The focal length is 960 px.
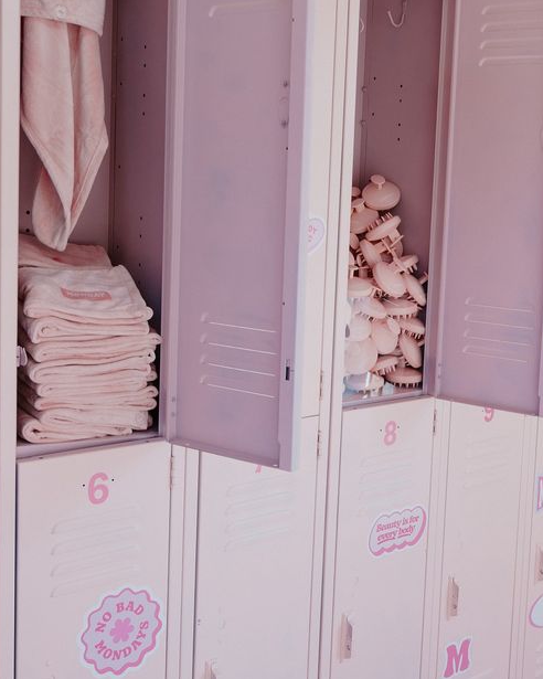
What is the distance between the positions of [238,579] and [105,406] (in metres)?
0.60

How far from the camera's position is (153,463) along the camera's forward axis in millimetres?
2271

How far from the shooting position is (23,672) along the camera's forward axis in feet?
6.85

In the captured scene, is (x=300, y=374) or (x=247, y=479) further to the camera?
(x=247, y=479)

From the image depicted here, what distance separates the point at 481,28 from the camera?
2.72m

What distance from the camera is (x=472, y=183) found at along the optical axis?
2780 mm

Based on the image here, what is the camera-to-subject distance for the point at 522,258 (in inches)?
105

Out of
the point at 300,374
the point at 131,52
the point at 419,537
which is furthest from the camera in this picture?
the point at 419,537

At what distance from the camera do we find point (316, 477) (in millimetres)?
2602

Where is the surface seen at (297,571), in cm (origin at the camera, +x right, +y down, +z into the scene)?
(7, 63, 259)

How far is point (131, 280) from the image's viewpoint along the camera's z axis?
2.34 meters

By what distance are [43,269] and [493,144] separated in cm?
132

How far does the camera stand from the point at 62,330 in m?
2.13

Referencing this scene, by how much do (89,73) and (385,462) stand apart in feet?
4.45

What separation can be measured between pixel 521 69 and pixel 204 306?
117 cm

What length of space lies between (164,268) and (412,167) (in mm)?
1043

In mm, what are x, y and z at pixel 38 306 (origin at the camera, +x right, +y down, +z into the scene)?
(-507, -72, 2098)

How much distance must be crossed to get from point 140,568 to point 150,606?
105mm

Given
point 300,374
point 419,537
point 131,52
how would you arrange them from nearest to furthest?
point 300,374 → point 131,52 → point 419,537

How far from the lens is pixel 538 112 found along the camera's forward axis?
8.57 feet

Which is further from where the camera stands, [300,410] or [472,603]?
[472,603]

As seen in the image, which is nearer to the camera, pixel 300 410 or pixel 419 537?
pixel 300 410

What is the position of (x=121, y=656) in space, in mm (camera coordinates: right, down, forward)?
(-351, 745, 2255)
